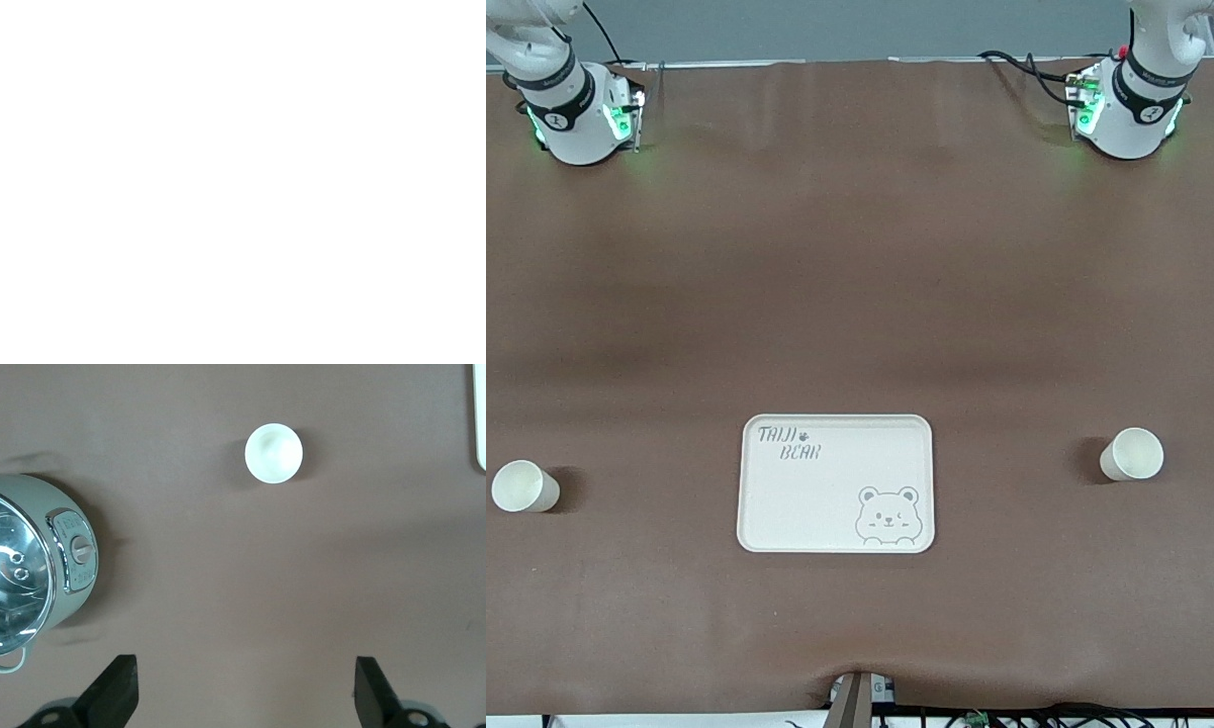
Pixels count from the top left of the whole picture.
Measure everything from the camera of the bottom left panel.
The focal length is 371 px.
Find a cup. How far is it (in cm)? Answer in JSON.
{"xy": [273, 453], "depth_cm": 52.4}
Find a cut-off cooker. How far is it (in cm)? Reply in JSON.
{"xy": [18, 570], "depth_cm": 55.0}
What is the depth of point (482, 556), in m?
0.590
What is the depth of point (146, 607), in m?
0.624
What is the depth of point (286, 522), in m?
0.588
